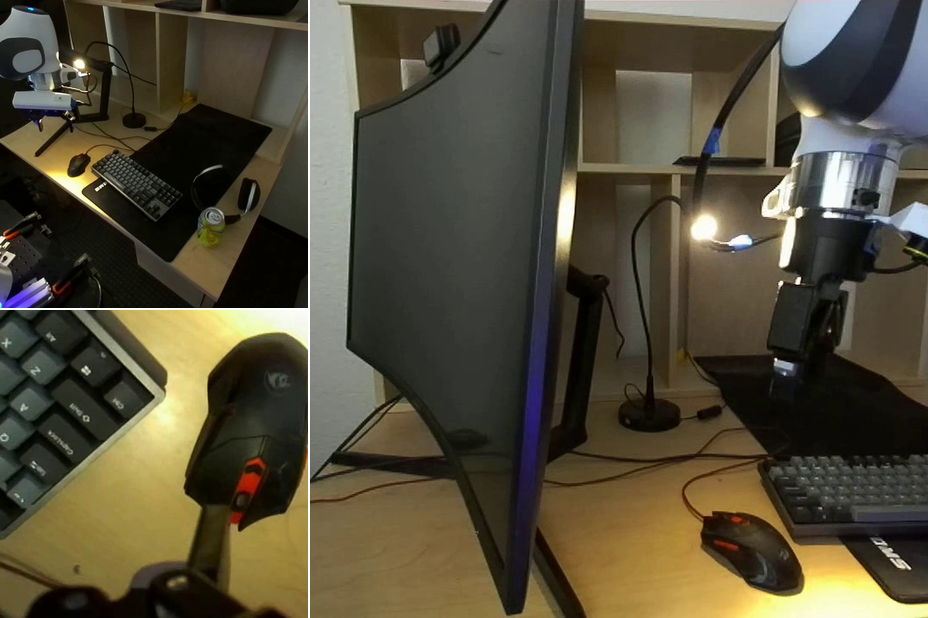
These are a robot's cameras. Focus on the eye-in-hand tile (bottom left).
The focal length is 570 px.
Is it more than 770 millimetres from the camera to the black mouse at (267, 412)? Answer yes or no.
No.
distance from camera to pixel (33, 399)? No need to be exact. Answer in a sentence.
Relative to the camera, pixel (33, 399) sits at a depth of 323 millimetres.
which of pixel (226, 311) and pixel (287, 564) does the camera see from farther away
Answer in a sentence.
Between pixel (226, 311) and pixel (287, 564), the object deeper in the scene is pixel (287, 564).
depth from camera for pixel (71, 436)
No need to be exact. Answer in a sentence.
By my estimate, pixel (71, 436) is 331 millimetres from the camera.
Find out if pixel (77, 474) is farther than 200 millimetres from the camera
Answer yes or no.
Yes.
